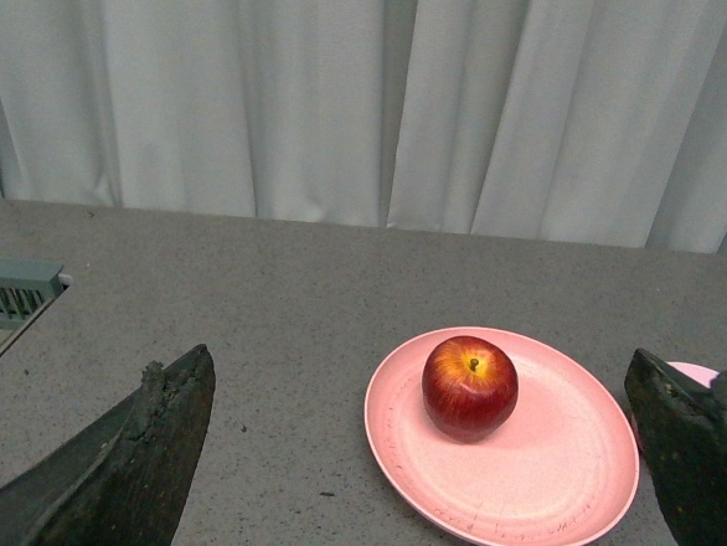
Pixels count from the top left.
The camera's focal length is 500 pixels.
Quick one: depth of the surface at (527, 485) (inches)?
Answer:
15.4 inches
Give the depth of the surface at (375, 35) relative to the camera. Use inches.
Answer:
23.8 inches
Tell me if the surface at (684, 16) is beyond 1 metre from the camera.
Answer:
No
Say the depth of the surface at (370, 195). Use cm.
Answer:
72.0 centimetres
